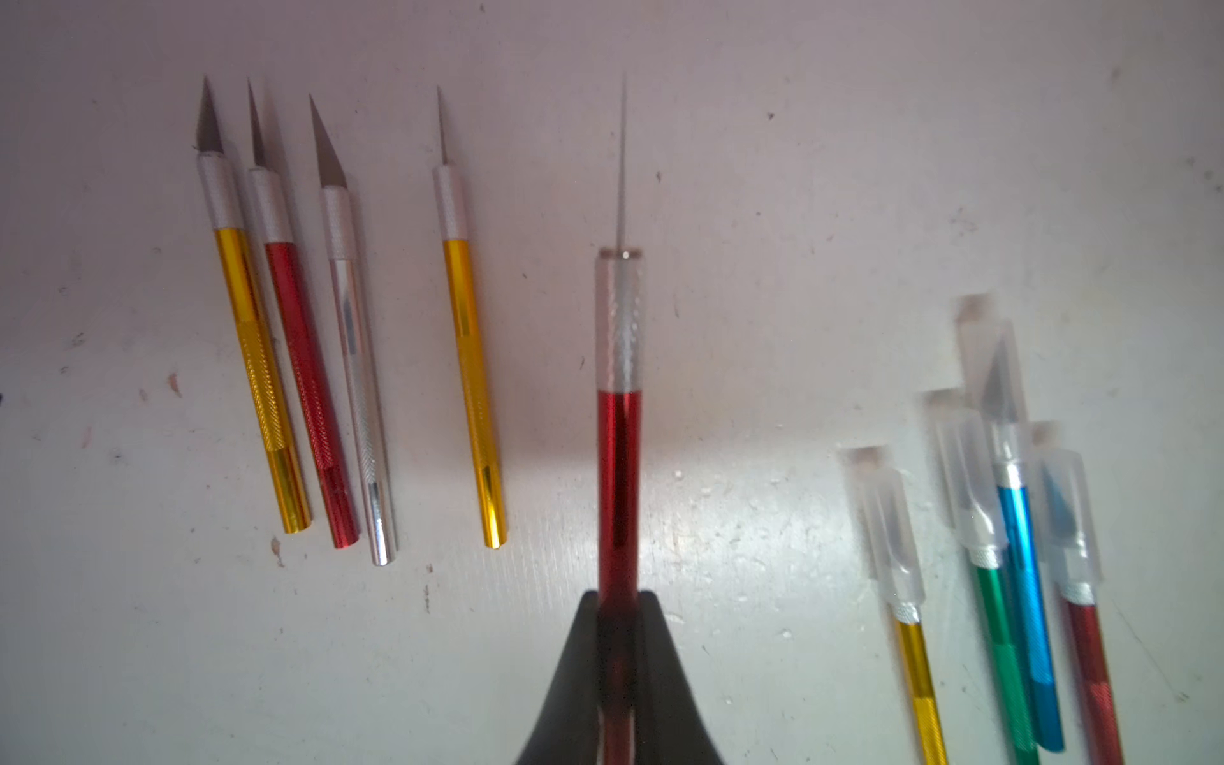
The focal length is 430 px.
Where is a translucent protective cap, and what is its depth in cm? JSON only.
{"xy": [958, 426], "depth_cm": 12.9}
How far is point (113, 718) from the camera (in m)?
0.165
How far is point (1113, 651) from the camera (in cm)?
14.5
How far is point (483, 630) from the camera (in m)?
0.153
